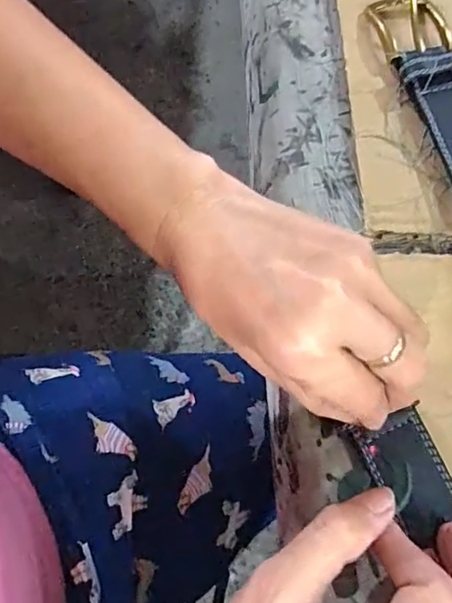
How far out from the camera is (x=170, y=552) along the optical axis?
13.50 inches

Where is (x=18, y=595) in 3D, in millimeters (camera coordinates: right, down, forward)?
(-95, 135, 256)

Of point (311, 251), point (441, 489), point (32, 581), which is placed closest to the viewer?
point (311, 251)

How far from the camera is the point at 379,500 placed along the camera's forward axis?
21.1 cm

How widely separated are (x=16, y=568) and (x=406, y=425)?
0.197m

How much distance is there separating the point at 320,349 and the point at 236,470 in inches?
8.70

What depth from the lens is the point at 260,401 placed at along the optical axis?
0.398m

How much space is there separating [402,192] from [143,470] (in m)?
0.239

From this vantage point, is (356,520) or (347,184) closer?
(356,520)

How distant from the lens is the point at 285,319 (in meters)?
0.180

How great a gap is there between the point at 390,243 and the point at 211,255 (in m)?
0.132

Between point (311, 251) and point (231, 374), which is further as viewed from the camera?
point (231, 374)

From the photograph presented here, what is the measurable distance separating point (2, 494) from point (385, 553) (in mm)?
191

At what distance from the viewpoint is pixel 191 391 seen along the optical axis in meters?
0.385

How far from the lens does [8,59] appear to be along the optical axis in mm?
236

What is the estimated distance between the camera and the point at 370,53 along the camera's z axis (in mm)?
331

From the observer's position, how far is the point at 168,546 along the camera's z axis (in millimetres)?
343

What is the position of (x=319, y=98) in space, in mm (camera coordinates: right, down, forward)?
(61, -132, 325)

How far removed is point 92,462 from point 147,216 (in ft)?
0.632

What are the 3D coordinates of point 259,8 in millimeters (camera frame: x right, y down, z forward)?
(24, -212, 357)

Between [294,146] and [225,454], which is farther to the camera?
[225,454]

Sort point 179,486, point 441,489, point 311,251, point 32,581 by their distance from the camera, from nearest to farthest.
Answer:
point 311,251 < point 441,489 < point 32,581 < point 179,486

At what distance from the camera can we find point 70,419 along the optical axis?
1.143ft
